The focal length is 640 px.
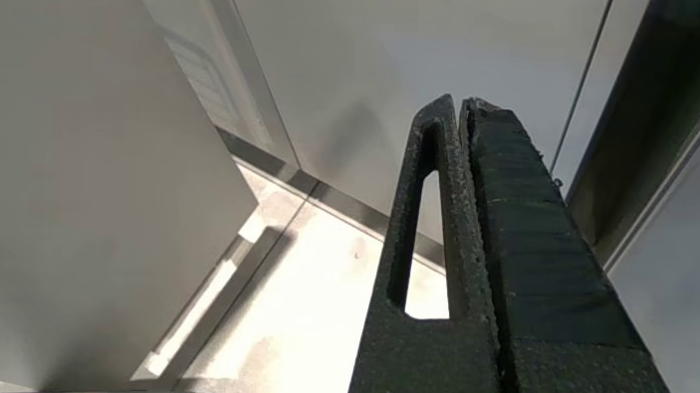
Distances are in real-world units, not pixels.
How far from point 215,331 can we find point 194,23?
455 millimetres

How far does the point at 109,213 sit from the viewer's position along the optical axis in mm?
619

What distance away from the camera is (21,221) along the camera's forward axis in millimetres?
526

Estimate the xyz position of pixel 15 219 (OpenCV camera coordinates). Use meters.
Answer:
(-0.259, 0.017, 0.521)

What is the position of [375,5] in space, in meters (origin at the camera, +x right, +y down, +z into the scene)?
(0.018, -0.138, 0.449)

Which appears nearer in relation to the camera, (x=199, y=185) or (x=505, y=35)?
(x=505, y=35)

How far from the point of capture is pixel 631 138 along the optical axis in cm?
42.1

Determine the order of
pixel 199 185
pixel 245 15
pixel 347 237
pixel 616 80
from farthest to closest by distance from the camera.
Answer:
pixel 347 237 > pixel 199 185 > pixel 245 15 > pixel 616 80

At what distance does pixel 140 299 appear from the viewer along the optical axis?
751 millimetres

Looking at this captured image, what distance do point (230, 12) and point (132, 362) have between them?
45.7 centimetres

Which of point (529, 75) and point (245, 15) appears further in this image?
point (245, 15)

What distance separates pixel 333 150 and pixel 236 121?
17.0 centimetres

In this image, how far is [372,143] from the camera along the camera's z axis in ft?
2.187

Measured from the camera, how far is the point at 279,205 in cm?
97.3

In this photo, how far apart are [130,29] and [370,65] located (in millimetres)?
195

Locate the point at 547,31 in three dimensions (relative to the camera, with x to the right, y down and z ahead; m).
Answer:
(0.121, -0.102, 0.376)

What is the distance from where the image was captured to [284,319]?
91.1 centimetres

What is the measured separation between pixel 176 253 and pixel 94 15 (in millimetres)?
351

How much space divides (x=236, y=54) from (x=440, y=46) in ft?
0.938

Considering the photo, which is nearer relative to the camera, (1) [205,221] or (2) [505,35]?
(2) [505,35]

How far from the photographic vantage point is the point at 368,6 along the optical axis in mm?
457

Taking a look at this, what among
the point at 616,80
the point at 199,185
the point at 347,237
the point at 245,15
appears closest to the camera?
the point at 616,80

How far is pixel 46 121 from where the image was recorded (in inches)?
19.49
